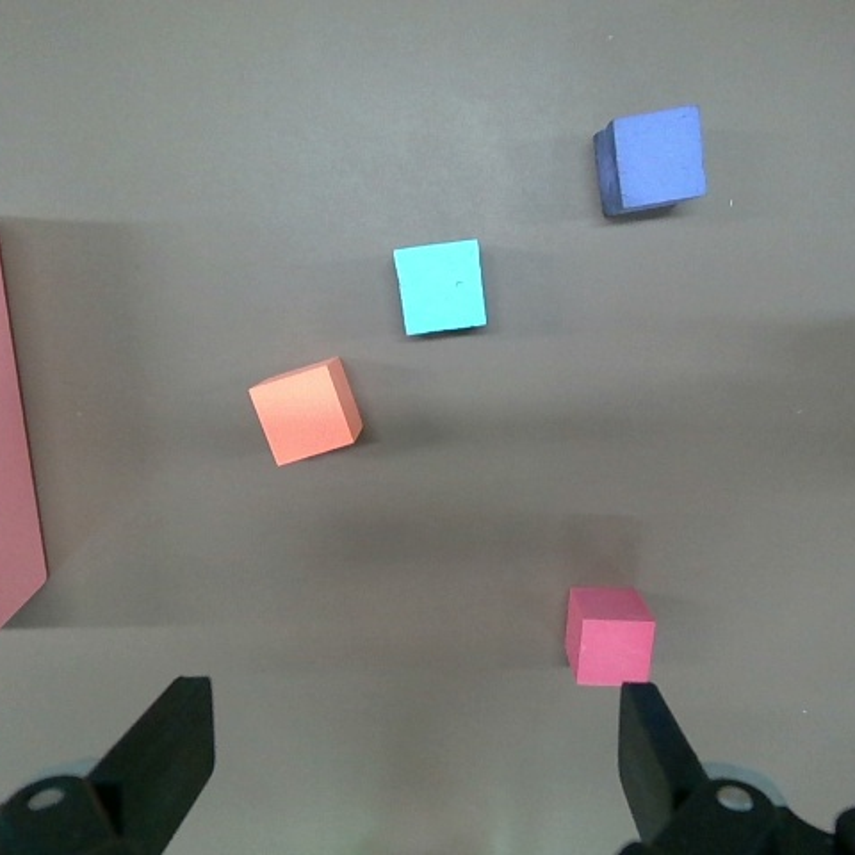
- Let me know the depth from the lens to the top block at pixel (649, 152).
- approx. 46.1 centimeters
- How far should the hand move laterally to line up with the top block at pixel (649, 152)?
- right by 13.5 centimeters
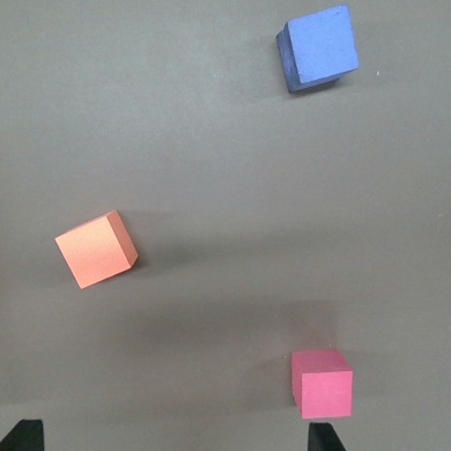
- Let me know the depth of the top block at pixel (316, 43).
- approx. 42.1 centimeters
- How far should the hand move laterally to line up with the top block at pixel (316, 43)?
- right by 11.4 centimeters
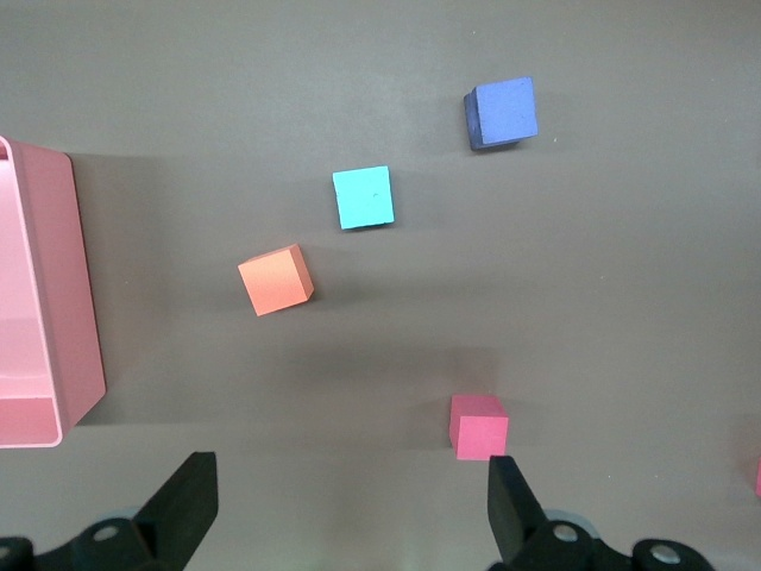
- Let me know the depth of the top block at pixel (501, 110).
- approx. 47.0 centimeters
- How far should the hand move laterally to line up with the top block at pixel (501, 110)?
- right by 12.9 centimeters
